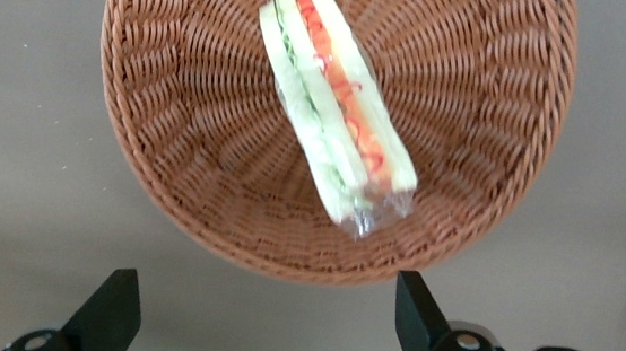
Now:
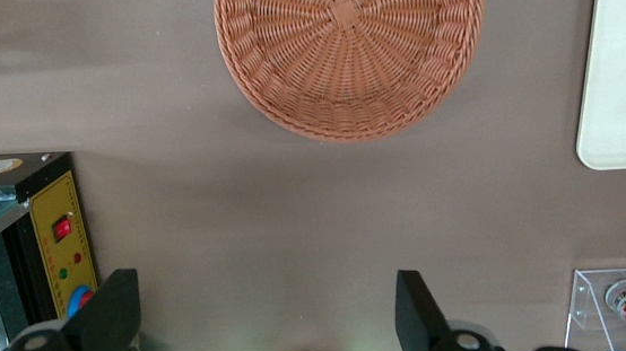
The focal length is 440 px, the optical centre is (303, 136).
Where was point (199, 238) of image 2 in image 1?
hidden
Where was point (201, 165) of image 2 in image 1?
[75, 253]
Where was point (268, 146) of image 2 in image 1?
[180, 245]
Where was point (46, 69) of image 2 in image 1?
out of view
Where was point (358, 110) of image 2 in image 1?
[324, 228]
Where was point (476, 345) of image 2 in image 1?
on the gripper
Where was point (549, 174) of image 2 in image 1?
out of view
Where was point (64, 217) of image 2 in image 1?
out of view
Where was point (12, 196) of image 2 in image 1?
out of view
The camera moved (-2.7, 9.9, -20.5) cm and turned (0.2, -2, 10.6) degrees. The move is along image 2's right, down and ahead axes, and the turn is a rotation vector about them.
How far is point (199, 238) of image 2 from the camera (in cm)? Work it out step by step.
Match in image 1: hidden, so can't triangulate
Depth by eye: about 62.7 cm
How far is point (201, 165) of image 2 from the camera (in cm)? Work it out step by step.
Match in image 1: (75, 253)
Lens distortion: small
Corrected for the turn = (75, 253) rotated by (-0.2, 2, -10.6) degrees = (119, 291)
Parallax in y = 291 - 165 = 126 px
Pixels from centre = 291 - 136 = 155 px
Depth = (focal length * move down - pixels from centre * move ahead) / parallax = (440 * 9.9 - 155 * (-20.5)) / 126 = (4356 - (-3177.5)) / 126 = 7533.5 / 126 = 59.8 cm
